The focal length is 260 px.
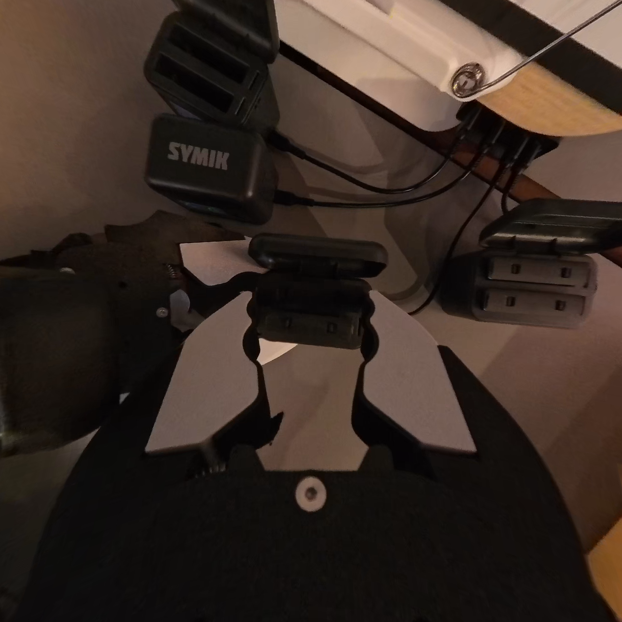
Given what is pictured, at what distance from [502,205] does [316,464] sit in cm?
26.4

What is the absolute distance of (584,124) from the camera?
113 millimetres

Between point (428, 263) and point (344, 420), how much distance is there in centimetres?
15.3

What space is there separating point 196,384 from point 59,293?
0.039 meters

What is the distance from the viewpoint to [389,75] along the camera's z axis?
0.663ft

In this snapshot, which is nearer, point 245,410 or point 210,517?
point 210,517

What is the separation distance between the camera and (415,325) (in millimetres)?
102

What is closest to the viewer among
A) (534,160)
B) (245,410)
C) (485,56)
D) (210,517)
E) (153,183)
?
(210,517)

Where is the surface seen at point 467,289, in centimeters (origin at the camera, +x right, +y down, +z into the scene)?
(10.4, -1.5, 17.4)

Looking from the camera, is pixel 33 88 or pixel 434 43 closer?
pixel 434 43

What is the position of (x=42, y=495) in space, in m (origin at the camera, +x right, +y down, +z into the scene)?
(-0.263, 0.181, 0.256)

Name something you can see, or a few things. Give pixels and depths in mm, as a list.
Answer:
- closed black charger (208, 171): 161 mm
- seated battery (309, 326): 147 mm
- open empty charger (208, 74): 165 mm

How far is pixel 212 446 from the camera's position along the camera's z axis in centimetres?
6.2

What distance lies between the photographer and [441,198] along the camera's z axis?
210 mm

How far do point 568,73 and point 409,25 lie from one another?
0.209 feet

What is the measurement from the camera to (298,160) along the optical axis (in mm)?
214

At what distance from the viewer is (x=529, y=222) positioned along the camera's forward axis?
0.150 m

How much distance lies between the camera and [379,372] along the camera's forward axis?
81 millimetres
